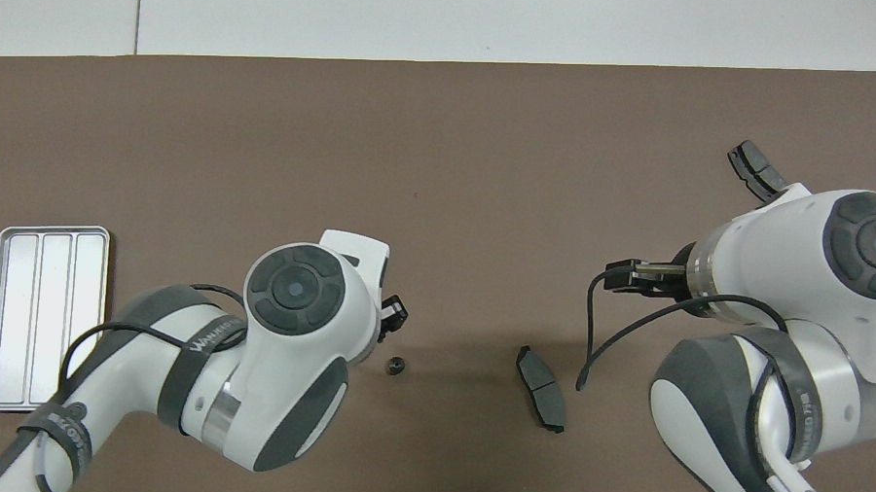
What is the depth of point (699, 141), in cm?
92.0
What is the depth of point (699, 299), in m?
0.57
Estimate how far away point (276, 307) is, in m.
0.47
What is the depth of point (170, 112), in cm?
92.0
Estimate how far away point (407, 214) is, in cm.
89.9
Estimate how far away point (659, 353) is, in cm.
88.2
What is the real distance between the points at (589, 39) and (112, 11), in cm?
67.4
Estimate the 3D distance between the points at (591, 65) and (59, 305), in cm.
78.9
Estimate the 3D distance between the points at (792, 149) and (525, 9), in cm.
42.0
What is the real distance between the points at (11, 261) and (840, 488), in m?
1.12
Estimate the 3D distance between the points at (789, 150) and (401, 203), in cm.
54.2
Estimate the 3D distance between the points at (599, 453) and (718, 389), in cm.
44.0
